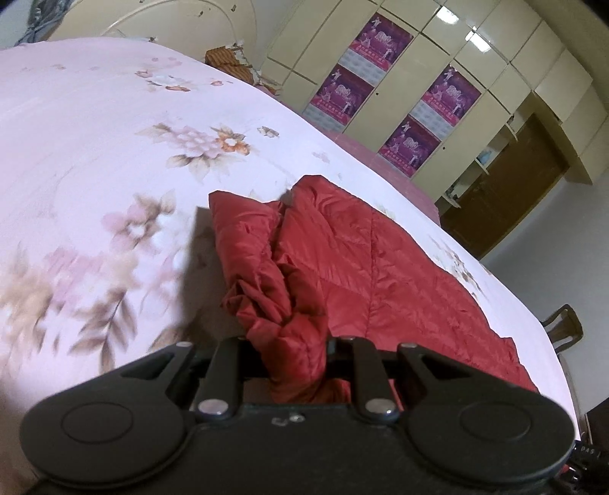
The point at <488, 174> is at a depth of 2.347 meters.
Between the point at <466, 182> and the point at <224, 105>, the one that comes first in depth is the point at <224, 105>.
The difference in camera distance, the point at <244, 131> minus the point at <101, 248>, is 0.248 meters.
